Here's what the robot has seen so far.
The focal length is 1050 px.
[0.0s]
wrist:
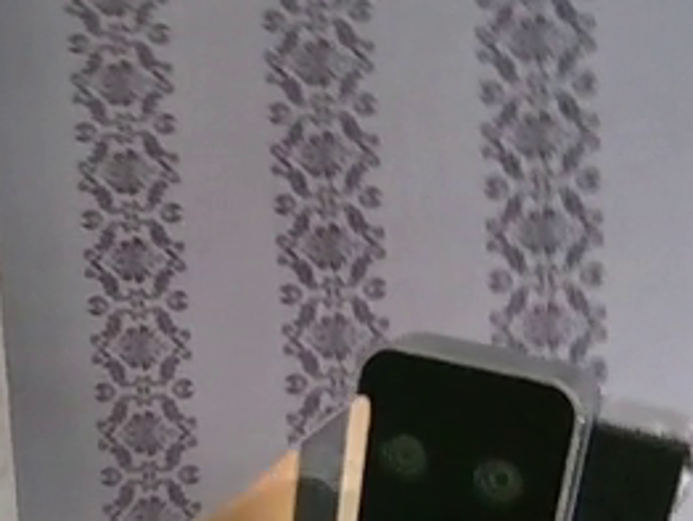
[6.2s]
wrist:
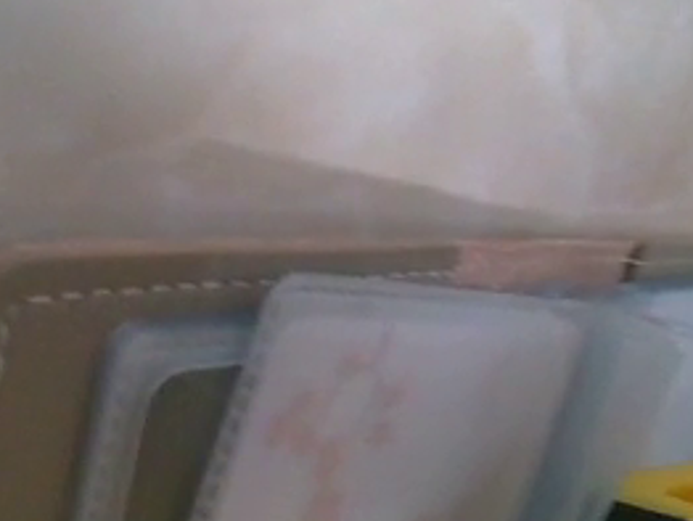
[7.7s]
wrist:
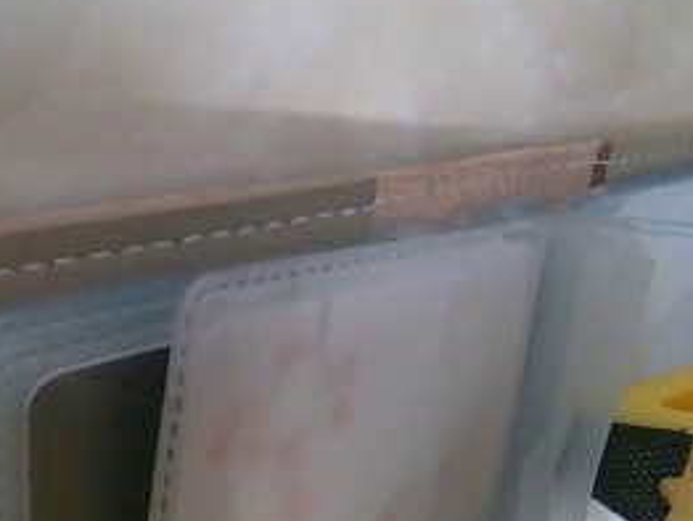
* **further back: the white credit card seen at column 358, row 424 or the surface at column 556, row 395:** The surface at column 556, row 395.
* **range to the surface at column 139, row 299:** 0.088 meters.
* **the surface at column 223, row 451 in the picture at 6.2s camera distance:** 0.097 meters.
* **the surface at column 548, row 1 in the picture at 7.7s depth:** 0.121 meters.
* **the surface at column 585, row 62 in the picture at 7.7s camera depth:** 0.130 meters.
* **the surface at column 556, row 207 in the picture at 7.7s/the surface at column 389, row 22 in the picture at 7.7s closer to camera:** The surface at column 389, row 22 in the picture at 7.7s.
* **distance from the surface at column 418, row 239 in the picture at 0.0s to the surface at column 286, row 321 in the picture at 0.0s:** 0.100 meters.
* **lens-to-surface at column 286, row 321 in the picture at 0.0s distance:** 0.694 meters.
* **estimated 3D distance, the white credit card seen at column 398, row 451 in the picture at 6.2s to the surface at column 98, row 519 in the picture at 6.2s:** 0.039 meters.
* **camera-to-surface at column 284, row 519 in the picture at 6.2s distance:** 0.105 meters.
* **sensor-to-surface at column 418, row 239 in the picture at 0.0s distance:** 0.691 meters.
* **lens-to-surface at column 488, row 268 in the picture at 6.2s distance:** 0.124 meters.
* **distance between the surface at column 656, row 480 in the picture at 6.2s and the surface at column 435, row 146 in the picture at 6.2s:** 0.065 meters.
